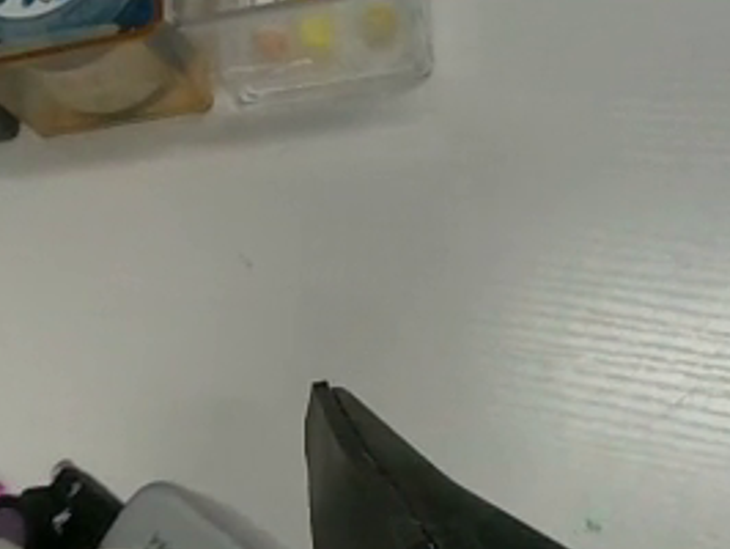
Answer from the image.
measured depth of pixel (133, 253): 39.1 cm
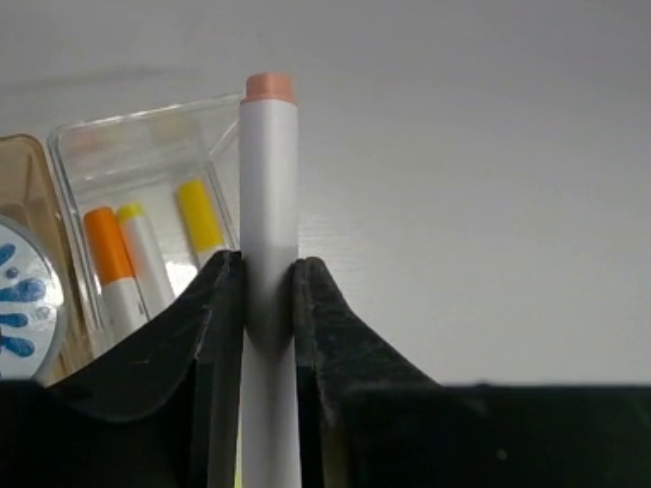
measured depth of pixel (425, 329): 33.0 cm
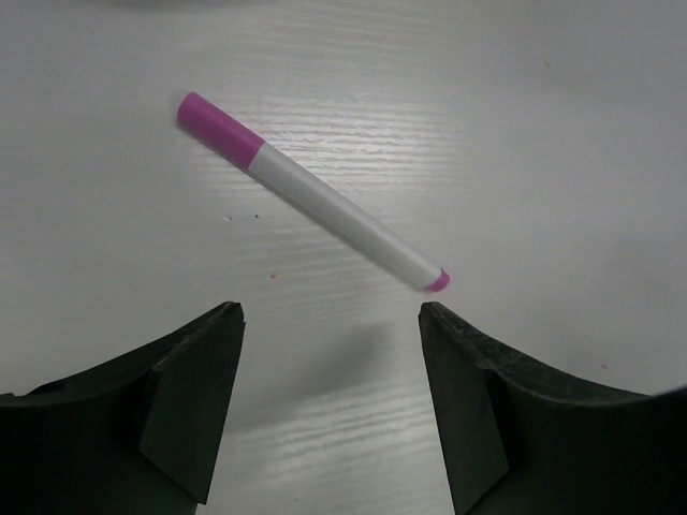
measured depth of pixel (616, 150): 21.8 cm
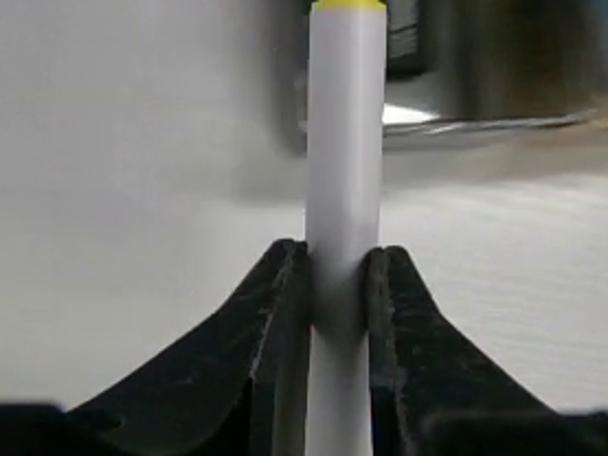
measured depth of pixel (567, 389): 29.3 cm
